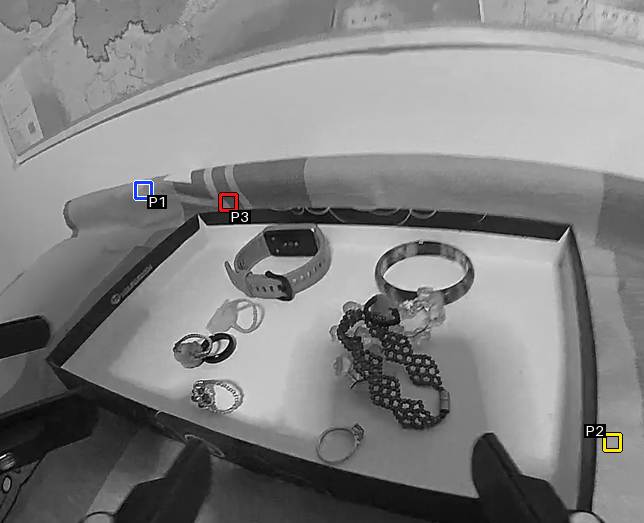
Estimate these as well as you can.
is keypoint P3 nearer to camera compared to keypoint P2 no
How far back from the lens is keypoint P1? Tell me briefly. Somewhere near 46.1 cm.
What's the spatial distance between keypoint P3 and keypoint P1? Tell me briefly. I get 13.3 cm.
